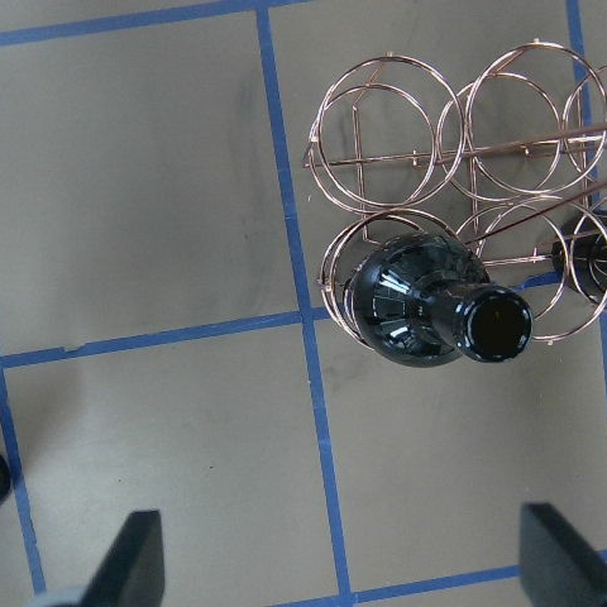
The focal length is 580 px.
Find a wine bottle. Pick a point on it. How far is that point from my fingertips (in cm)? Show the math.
Where the fingertips would meet: pixel (338, 519), depth ≈ 16.0 cm
Wine bottle: pixel (424, 304), depth ≈ 26.2 cm
Ahead = object depth - fingertip depth = 26.2 - 16.0 = 10.2 cm
Right of the fingertips ≈ 4.6 cm
Down from the fingertips ≈ -5.8 cm
Straight-line distance = √(ahead² + right² + down²) = √(10.2² + 4.6² + (-5.8)²) = 12.6 cm
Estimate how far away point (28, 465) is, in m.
0.462
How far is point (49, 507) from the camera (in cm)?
46.6
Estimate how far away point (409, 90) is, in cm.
44.5
